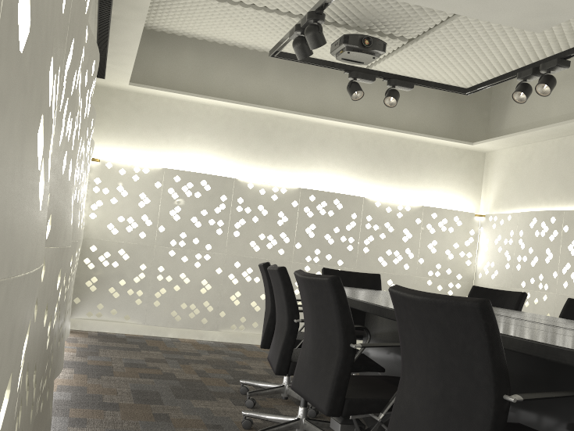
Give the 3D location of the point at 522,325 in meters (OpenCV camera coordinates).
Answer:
(0.81, 0.38, 2.39)

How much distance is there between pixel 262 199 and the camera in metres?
5.98

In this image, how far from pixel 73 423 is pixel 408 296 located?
5.77 feet

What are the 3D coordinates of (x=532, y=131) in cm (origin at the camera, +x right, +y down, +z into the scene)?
(197, -67, 558)

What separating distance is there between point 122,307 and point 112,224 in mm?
674

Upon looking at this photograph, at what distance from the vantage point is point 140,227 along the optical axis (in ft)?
18.6

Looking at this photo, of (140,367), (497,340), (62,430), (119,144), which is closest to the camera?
(497,340)

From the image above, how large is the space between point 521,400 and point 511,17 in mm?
2572

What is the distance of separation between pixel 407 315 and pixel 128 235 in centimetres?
412

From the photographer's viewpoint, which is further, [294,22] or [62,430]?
[294,22]

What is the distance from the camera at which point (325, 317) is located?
230 centimetres

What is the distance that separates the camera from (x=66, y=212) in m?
1.63

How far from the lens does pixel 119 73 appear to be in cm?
522

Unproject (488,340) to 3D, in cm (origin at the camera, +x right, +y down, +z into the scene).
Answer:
(45, 28, 156)

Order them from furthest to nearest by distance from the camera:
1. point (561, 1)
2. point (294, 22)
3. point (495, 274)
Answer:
point (495, 274) > point (294, 22) > point (561, 1)

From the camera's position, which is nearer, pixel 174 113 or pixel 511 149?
pixel 174 113

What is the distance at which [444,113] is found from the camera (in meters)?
6.63

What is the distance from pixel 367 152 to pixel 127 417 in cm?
391

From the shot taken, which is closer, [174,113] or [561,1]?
[561,1]

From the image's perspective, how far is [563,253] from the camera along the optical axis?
5.34 m

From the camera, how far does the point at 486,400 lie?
5.18 ft

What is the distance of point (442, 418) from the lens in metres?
1.69

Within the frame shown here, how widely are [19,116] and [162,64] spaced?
18.4ft
